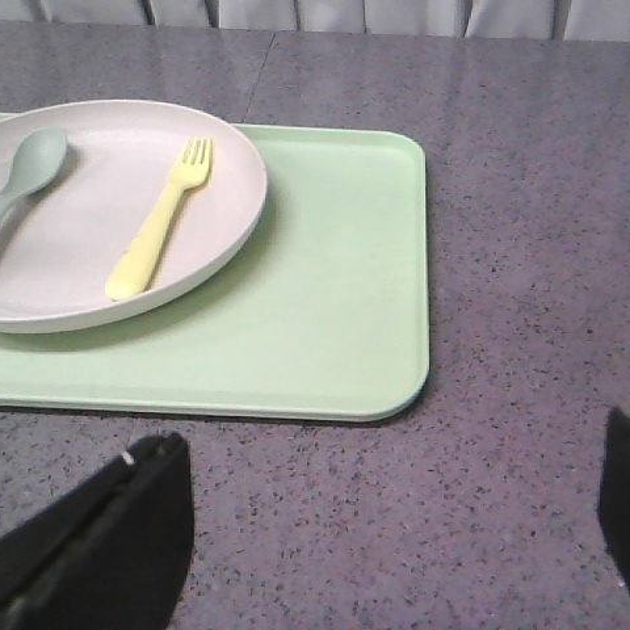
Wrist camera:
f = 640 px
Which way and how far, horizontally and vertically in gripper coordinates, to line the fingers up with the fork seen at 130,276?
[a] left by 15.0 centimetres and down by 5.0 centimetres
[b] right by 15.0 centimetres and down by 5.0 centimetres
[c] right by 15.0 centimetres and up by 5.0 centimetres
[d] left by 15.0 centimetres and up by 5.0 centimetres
a
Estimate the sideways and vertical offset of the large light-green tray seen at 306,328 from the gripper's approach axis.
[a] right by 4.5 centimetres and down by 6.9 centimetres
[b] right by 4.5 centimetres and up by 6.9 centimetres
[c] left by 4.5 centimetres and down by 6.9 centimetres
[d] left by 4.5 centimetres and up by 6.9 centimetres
c
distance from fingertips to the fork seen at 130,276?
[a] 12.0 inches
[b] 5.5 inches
a
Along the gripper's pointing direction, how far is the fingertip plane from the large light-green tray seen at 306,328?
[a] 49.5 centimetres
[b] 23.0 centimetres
b
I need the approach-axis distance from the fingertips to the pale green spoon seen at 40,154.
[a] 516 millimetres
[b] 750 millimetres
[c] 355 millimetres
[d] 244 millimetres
c
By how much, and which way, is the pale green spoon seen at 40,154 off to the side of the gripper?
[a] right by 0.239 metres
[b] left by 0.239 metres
b
